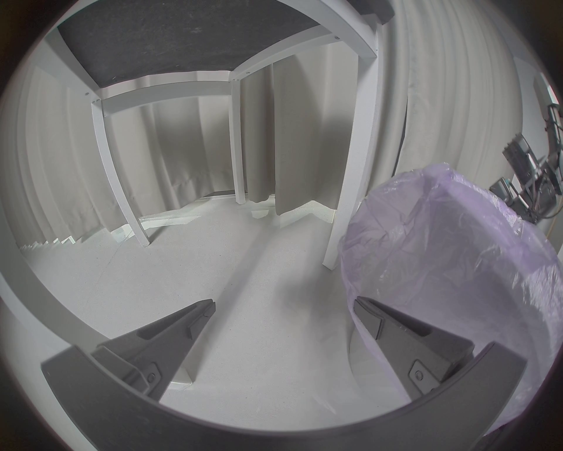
Looking through the camera, the point at (259, 98) is about 31.5 centimetres away.
Comparing the point at (294, 190) with the point at (252, 305), the nearer to the camera is the point at (252, 305).
The depth of the point at (210, 149) is 44.3 centimetres.
The z-distance from the camera to the point at (195, 202) is 53.9 centimetres.
Measured from the camera, the point at (154, 243) is 35.3 centimetres away.
